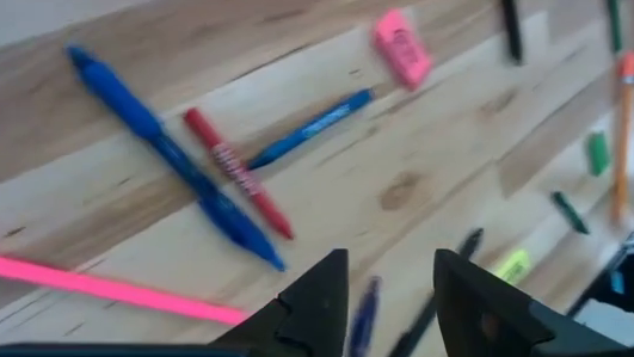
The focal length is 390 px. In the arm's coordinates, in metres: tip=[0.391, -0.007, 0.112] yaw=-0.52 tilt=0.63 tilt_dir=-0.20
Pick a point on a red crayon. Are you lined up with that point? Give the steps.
Red crayon: at (228, 160)
Going straight down, the gripper lands at: (249, 205)
Gap right in the image ≈ -0.011 m
Gap up in the image ≈ 0.025 m
Image right, in the arm's axes = (cos(yaw), sin(yaw)) = (cos(-0.52), sin(-0.52)) = (0.868, -0.497)
Image up, in the arm's axes = (-sin(yaw), cos(yaw)) = (0.497, 0.868)
Move = gap right × image right + gap up × image up = -0.011 × (0.868, -0.497) + 0.025 × (0.497, 0.868) = (0.003, 0.027) m
New position = tip + move = (0.391, -0.007) + (0.003, 0.027) = (0.394, 0.020) m
Distance to move = √(0.003² + 0.027²) = 0.027 m
Lined up (within 0.02 m)? 0.027 ≥ 0.02, so no
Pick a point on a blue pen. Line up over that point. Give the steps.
Blue pen: at (100, 79)
Going straight down, the gripper lands at: (249, 205)
Gap right in the image ≈ -0.063 m
Gap up in the image ≈ 0.062 m
Image right, in the arm's axes = (cos(yaw), sin(yaw)) = (cos(-0.52), sin(-0.52)) = (0.868, -0.497)
Image up, in the arm's axes = (-sin(yaw), cos(yaw)) = (0.497, 0.868)
Move = gap right × image right + gap up × image up = -0.063 × (0.868, -0.497) + 0.062 × (0.497, 0.868) = (-0.024, 0.085) m
New position = tip + move = (0.391, -0.007) + (-0.024, 0.085) = (0.367, 0.078) m
Distance to move = √((-0.024)² + 0.085²) = 0.088 m
Lined up before moving (within 0.02 m)? 0.088 ≥ 0.02, so no
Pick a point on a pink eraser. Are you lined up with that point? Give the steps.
Pink eraser: at (400, 47)
Going straight down, the gripper lands at: (249, 205)
Gap right in the image ≈ 0.100 m
Gap up in the image ≈ 0.094 m
Image right, in the arm's axes = (cos(yaw), sin(yaw)) = (cos(-0.52), sin(-0.52)) = (0.868, -0.497)
Image up, in the arm's axes = (-sin(yaw), cos(yaw)) = (0.497, 0.868)
Move = gap right × image right + gap up × image up = 0.100 × (0.868, -0.497) + 0.094 × (0.497, 0.868) = (0.134, 0.032) m
New position = tip + move = (0.391, -0.007) + (0.134, 0.032) = (0.525, 0.025) m
Distance to move = √(0.134² + 0.032²) = 0.138 m
Lined up (within 0.02 m)? 0.138 ≥ 0.02, so no
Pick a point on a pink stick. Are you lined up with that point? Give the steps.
Pink stick: at (127, 295)
Going straight down, the gripper lands at: (249, 205)
Gap right in the image ≈ -0.061 m
Gap up in the image ≈ -0.038 m
Image right, in the arm's axes = (cos(yaw), sin(yaw)) = (cos(-0.52), sin(-0.52)) = (0.868, -0.497)
Image up, in the arm's axes = (-sin(yaw), cos(yaw)) = (0.497, 0.868)
Move = gap right × image right + gap up × image up = -0.061 × (0.868, -0.497) + (-0.038) × (0.497, 0.868) = (-0.072, -0.003) m
New position = tip + move = (0.391, -0.007) + (-0.072, -0.003) = (0.319, -0.010) m
Distance to move = √((-0.072)² + (-0.003)²) = 0.072 m
Lined up (within 0.02 m)? 0.072 ≥ 0.02, so no
